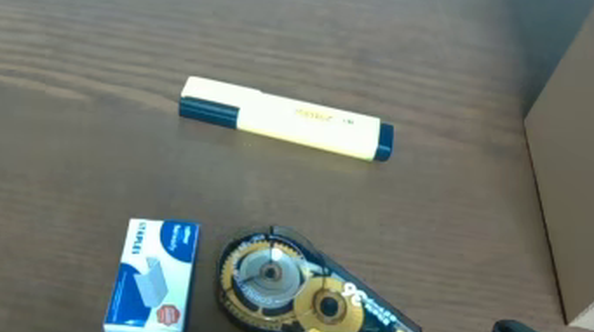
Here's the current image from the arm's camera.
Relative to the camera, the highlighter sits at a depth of 30.1cm.
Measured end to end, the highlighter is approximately 11.6cm.
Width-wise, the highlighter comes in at 2.3cm.
